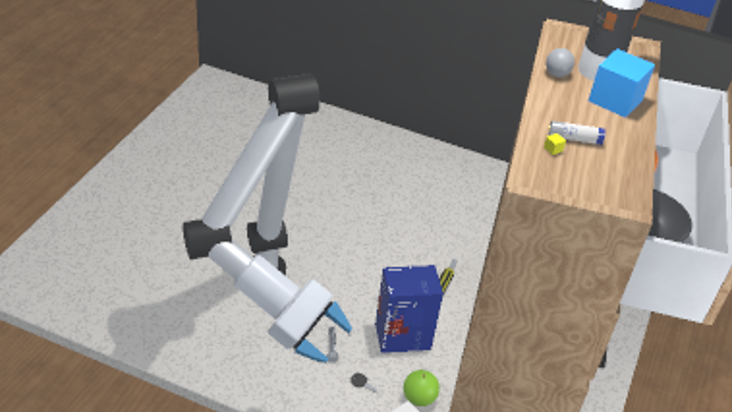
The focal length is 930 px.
Comparing how far the surface at <228, 308> and the surface at <383, 140> are from the camera, the farther is the surface at <383, 140>.
Comparing how far the surface at <657, 376> and the surface at <286, 136> are from the camera, the farther is the surface at <657, 376>.
Comparing how far the surface at <431, 376> and the surface at <667, 76> are from the camera, the farther is the surface at <667, 76>.
From the lens, the surface at <238, 248> is about 4.3 feet away.
A straight line from the surface at <383, 140> to the surface at <431, 376> would be 2.3 feet long.
The surface at <657, 376> lies at a distance from the surface at <286, 136> of about 5.9 feet.
